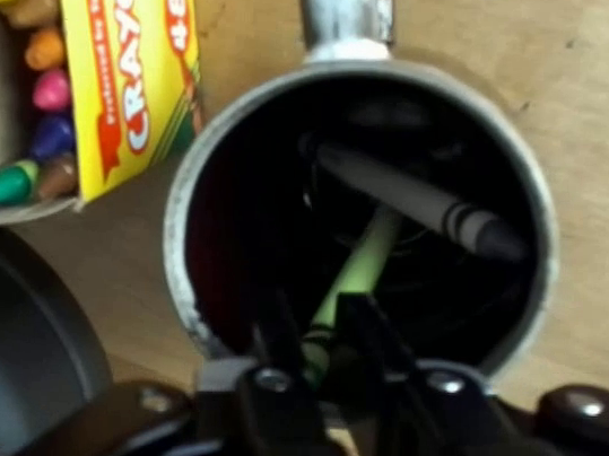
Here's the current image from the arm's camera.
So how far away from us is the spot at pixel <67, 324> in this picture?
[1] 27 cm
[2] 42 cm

1

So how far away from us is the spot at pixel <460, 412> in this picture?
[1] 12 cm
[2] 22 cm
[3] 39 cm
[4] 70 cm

1

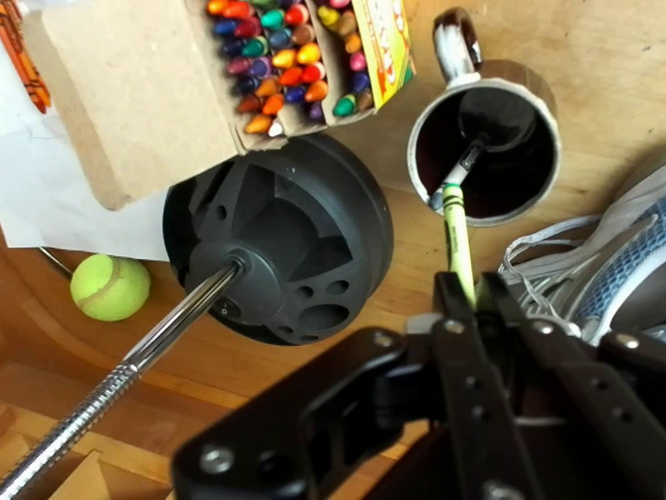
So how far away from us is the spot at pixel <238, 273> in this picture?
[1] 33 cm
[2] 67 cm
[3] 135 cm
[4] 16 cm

1

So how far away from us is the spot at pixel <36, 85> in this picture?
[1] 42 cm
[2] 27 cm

1

